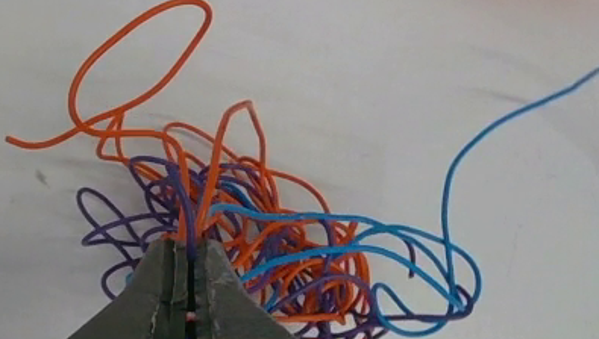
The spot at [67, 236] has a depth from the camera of 23.8 cm.
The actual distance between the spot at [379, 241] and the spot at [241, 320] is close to 18.9 cm.
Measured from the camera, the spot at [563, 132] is 32.1 cm away.
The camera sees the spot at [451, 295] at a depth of 28.3 cm.
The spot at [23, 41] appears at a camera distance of 24.8 cm.
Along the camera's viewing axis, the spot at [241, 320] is 9.5 cm out.
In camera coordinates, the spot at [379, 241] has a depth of 27.9 cm.
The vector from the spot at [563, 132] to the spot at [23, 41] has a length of 24.1 cm.
